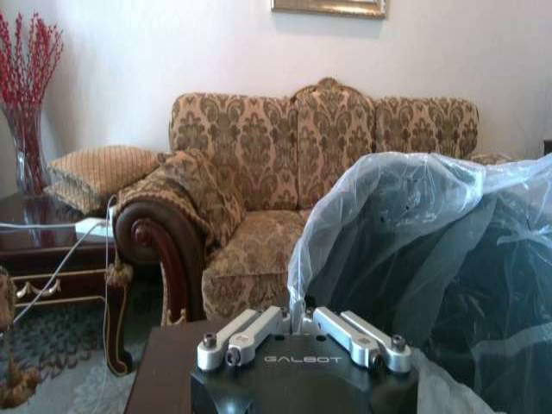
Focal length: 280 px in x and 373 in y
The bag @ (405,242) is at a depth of 281 millimetres.
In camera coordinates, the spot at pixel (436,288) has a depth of 296 millimetres.
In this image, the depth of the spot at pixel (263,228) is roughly 1417 millimetres.
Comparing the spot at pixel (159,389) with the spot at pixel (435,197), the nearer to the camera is the spot at pixel (435,197).
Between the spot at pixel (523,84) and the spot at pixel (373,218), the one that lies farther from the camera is the spot at pixel (523,84).
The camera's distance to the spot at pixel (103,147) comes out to 1582 millimetres.
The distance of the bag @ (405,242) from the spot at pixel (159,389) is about 534 millimetres.
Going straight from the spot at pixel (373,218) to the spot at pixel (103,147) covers 1714 millimetres.
